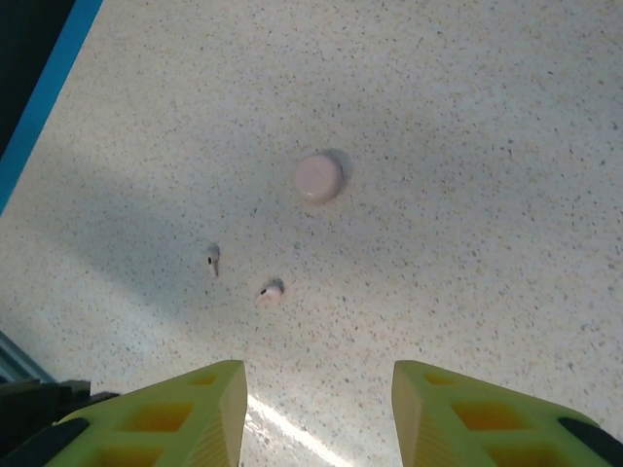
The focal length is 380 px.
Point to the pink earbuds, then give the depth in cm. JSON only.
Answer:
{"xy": [212, 258], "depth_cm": 41.5}

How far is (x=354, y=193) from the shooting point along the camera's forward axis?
37.8 cm

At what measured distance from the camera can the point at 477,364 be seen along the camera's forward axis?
31.7 cm

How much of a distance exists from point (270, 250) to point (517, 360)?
246mm

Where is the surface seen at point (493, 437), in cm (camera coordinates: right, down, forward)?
(2.8, 3.1, 5.8)

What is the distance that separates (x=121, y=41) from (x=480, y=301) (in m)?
0.572

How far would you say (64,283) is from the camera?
492 millimetres

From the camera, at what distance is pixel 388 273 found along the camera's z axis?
1.161 feet

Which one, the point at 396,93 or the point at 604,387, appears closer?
the point at 604,387

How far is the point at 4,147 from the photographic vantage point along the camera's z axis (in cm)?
59.5

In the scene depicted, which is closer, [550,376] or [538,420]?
[538,420]

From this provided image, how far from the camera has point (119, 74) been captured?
20.65 inches

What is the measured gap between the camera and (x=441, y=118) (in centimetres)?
36.2

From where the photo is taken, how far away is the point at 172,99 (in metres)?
0.482

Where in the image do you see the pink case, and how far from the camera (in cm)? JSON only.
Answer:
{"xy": [318, 178], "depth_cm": 37.3}

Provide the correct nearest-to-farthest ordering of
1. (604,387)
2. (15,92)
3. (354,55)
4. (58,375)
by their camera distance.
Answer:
(604,387)
(354,55)
(58,375)
(15,92)

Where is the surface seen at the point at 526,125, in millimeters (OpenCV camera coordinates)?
(189, -99, 335)

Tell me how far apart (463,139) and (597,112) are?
4.19 inches

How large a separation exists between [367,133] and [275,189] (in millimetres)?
111
